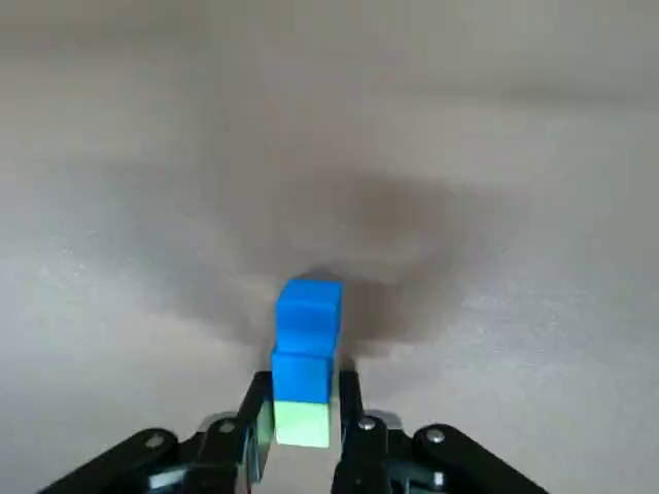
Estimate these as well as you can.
(1) Depth reading at the blue cube @ (307, 329)? Roughly is fine. Spell it out.
Solution: Thirteen centimetres
(2) If you stretched a string from the spot at pixel (488, 344) straight to the blue cube @ (307, 329), how long would it be? Roughly is fine. Spell it out.
Solution: Seven centimetres
(3) What distance is the spot at pixel (214, 126) from the camera at? Roughly is fine. Spell it out.
Solution: Thirteen centimetres
(4) Tell me how far into the scene the spot at pixel (488, 344) sits, measured from the camera. Roughly is fine. Spell it out.
Solution: Fifteen centimetres
(5) Is the spot at pixel (217, 185) in excess of 7 centimetres from the lens?
Solution: Yes
